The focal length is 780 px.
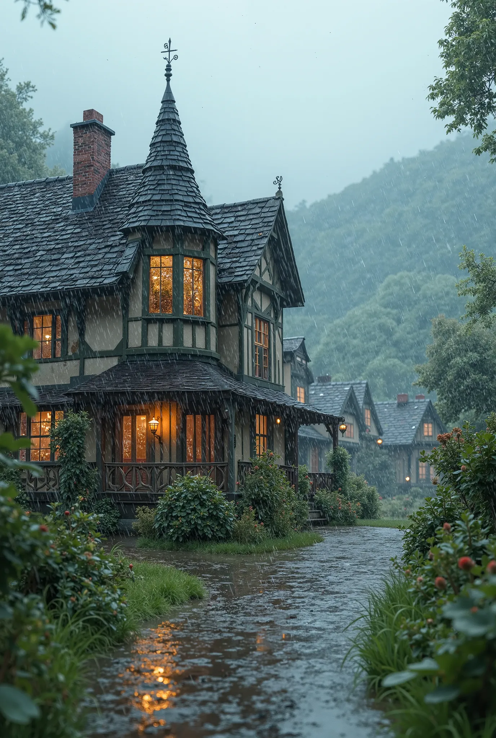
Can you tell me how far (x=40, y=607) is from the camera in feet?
16.3

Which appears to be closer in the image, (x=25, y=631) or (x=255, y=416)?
(x=25, y=631)

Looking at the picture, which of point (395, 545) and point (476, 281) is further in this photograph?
point (476, 281)

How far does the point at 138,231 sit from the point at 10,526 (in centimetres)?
1742

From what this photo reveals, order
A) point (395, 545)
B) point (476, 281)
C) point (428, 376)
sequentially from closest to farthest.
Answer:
point (395, 545)
point (476, 281)
point (428, 376)

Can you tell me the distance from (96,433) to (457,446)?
41.9 feet

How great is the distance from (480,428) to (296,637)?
44.6m

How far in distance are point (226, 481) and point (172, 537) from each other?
120 inches

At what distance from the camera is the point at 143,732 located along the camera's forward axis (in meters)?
4.57

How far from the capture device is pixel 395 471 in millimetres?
54656

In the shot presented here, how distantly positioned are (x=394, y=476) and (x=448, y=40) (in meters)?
33.3

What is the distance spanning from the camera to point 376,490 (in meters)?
29.8

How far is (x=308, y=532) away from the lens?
20516 mm

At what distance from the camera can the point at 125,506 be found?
767 inches

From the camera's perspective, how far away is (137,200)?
21.4m

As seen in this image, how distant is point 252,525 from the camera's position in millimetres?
16609

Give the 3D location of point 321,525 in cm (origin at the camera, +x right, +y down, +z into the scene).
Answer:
(234, 495, 2461)

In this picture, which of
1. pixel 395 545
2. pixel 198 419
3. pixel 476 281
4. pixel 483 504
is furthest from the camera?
pixel 476 281

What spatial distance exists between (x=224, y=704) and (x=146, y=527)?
12253 millimetres

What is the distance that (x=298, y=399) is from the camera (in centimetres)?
4725

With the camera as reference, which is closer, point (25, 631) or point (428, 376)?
point (25, 631)

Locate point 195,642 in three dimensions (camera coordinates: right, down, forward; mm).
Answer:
(-471, 2470, 7012)

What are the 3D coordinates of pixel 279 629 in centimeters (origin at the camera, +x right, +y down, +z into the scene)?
(31, 257, 764)
